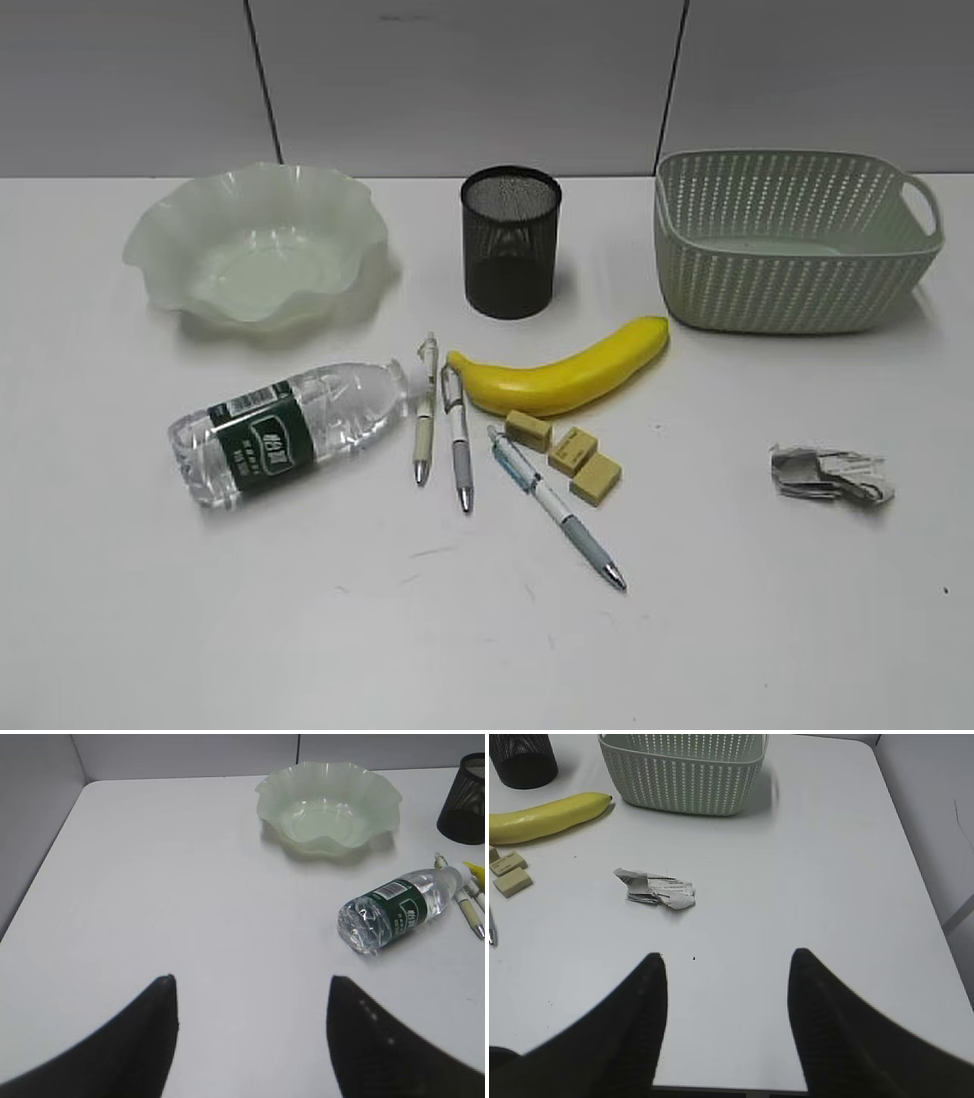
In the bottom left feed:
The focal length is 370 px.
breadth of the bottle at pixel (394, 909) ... 0.056 meters.
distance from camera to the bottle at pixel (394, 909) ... 0.394 meters.
